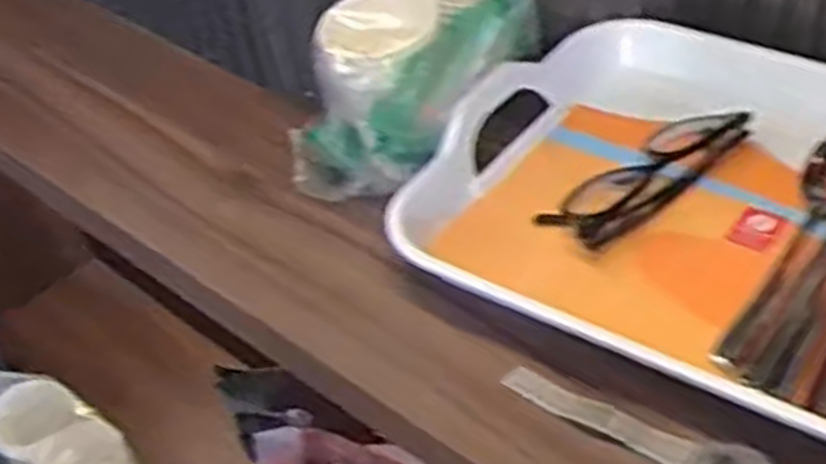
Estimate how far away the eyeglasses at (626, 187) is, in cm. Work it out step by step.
Endpoints: (574, 234), (750, 112)
Actual size ≈ 12.1 cm
Apparent size = √((750 - 574)² + (234 - 112)²) = 214 px
Focal length ≈ 1020 px
Depth = focal length · actual size / apparent size = 1020 · 12.1 / 214 = 57.7 cm
